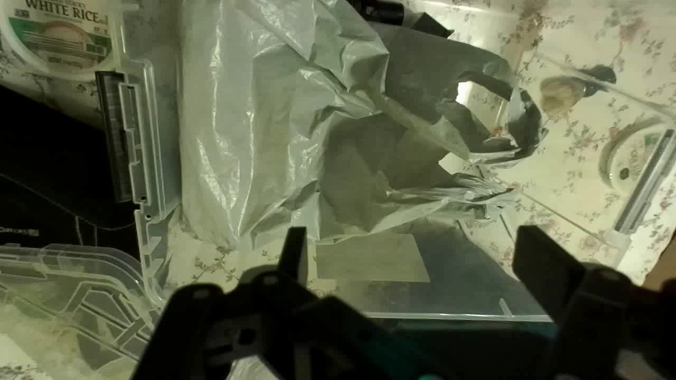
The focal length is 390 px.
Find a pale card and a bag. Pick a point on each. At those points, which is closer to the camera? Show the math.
Pale card: pixel (372, 258), depth: about 58.0 cm
Bag: pixel (253, 132), depth: about 40.1 cm
Comparison: 40.1 < 58.0
Closer to the camera: bag
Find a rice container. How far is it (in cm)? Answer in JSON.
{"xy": [60, 39], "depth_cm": 49.4}
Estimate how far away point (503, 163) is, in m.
0.36
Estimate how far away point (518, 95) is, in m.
0.35
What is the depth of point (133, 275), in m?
0.47
